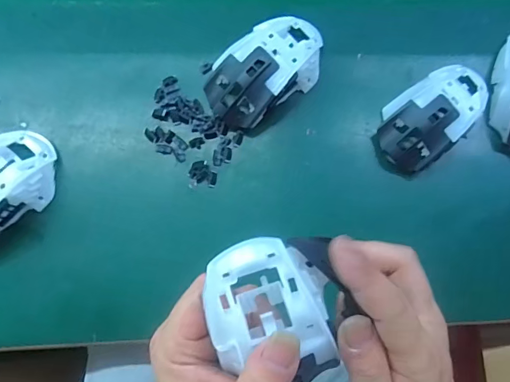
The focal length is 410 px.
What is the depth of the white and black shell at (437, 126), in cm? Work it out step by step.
Endpoints: (379, 157), (483, 78)
True size ≈ 11.8 cm
Size in pixels = √((483 - 379)² + (157 - 78)²) = 131 px
Depth = focal length · true size / size in pixels = 410 · 11.8 / 131 = 36.9 cm
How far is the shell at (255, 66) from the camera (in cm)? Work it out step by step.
Endpoints: (209, 107), (320, 32)
True size ≈ 11.6 cm
Size in pixels = √((320 - 209)² + (107 - 32)²) = 134 px
Depth = focal length · true size / size in pixels = 410 · 11.6 / 134 = 35.5 cm
